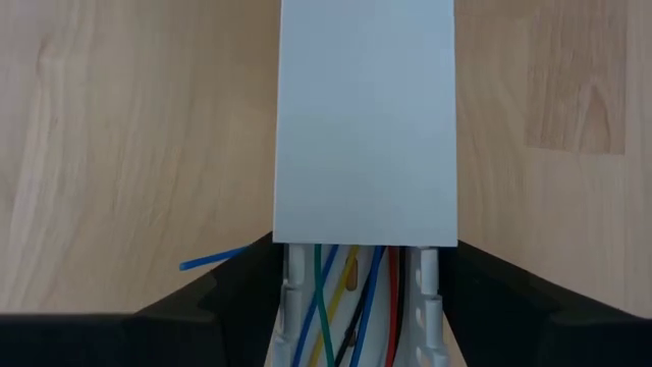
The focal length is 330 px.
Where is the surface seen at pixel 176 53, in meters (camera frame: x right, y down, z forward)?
(-0.067, -0.059, 0.145)

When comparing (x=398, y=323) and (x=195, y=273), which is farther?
(x=195, y=273)

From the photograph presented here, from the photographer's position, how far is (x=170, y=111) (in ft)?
0.468

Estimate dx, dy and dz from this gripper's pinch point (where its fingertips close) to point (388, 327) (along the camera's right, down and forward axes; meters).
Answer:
(0.010, 0.028, 0.000)

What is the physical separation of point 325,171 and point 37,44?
0.154m

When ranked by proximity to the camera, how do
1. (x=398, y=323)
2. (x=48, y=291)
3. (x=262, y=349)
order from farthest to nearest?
(x=48, y=291) > (x=398, y=323) > (x=262, y=349)

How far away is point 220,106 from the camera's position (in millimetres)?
143

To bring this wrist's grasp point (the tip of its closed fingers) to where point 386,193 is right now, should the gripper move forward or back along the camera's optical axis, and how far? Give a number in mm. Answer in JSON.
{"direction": "back", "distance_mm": 25}

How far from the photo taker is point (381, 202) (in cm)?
8.5

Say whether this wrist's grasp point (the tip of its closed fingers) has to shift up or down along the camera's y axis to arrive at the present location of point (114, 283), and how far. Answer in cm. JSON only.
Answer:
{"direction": "down", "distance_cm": 2.1}

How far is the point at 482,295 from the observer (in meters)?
0.075

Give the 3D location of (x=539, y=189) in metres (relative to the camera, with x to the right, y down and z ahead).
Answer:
(0.090, 0.001, 0.140)

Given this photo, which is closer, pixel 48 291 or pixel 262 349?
pixel 262 349

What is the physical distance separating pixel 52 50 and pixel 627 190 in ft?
0.846

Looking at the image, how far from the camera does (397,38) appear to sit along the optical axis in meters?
0.088

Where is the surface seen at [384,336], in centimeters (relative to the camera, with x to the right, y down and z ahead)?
(1.9, 5.0, 11.0)

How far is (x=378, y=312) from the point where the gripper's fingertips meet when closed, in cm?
2.3

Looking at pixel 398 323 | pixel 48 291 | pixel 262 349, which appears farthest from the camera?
pixel 48 291

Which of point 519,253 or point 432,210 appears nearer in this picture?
point 432,210

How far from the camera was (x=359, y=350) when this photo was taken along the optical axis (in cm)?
10.9

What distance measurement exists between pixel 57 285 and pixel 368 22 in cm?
15.6

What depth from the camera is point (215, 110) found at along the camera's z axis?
0.469 ft

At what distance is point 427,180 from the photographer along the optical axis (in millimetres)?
86

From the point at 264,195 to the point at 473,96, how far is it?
100 mm

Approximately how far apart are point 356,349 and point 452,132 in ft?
0.247

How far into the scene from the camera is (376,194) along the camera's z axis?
3.33 inches

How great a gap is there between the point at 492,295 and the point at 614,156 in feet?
0.388
